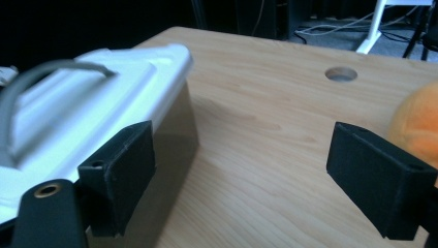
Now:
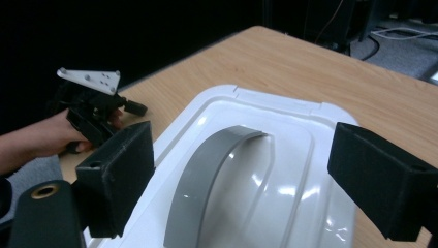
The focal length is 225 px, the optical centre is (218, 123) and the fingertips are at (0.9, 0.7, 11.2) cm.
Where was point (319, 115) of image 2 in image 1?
[164, 53]
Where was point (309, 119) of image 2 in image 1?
[156, 58]
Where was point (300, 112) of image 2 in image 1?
[150, 55]
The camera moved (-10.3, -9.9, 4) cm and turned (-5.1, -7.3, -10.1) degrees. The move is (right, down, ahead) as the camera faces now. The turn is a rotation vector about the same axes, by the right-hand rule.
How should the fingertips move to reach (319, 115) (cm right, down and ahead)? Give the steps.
Match in image 1: (164, 53)
Lens distortion: small
With the camera's turn undone = (164, 53) rotated by (5.1, 7.3, 10.1) degrees = (207, 26)
Shift in x = 207 − 319 = -112 px
Pixels from centre = 207 − 218 = -11 px
Depth = (focal length × move right − pixels from centre × move ahead) ÷ shift = (225 × (-10.3) − (-11) × 4) ÷ (-112) = (-2317.5 − (-44)) ÷ (-112) = -2273.5 ÷ (-112) = 20.3 cm
Right of the camera = (x − centre x) × depth ÷ focal length = (319 − 218) × 20.3 ÷ 225 = 9.1 cm
Down from the camera = (y − centre y) × depth ÷ focal length = (115 − 123) × 20.3 ÷ 225 = -0.7 cm
Offset = (right, down, depth) − fingertips = (9.1, -0.7, 20.3) − (0.9, 0.7, 11.2) = (8.2, -1.4, 9.1) cm
Between the fingers? no
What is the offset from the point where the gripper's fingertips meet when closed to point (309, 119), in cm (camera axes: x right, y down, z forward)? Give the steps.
Match in image 1: (156, 58)
Lens distortion: small
With the camera's turn undone = (156, 58) rotated by (5.1, 7.3, 10.1) degrees = (198, 30)
Shift in x = 198 − 309 = -111 px
Pixels from centre = 198 − 218 = -20 px
Depth = (focal length × move right − pixels from centre × move ahead) ÷ shift = (225 × (-10.3) − (-20) × 4) ÷ (-111) = (-2317.5 − (-80)) ÷ (-111) = -2237.5 ÷ (-111) = 20.2 cm
Right of the camera = (x − centre x) × depth ÷ focal length = (309 − 218) × 20.2 ÷ 225 = 8.2 cm
Down from the camera = (y − centre y) × depth ÷ focal length = (119 − 123) × 20.2 ÷ 225 = -0.4 cm
Offset = (right, down, depth) − fingertips = (8.2, -0.4, 20.2) − (0.9, 0.7, 11.2) = (7.3, -1.1, 9.0) cm
Between the fingers? no
